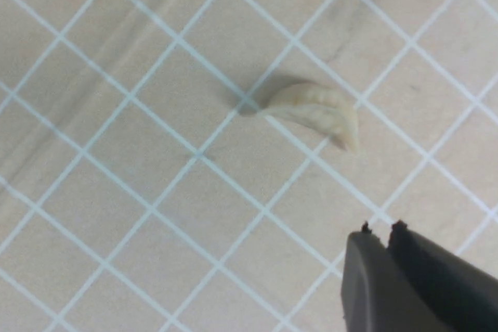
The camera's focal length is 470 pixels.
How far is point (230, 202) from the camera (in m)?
0.261
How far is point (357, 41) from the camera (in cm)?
25.6
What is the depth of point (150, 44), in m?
0.255
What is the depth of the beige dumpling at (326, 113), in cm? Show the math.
True span ≈ 4.7 cm
Edge pixels: (275, 93), (357, 126)
Span in pixels = √((357 - 275)² + (126 - 93)²) = 88 px
Distance = focal length · true span / span in pixels = 470 · 4.7 / 88 = 25.1 cm
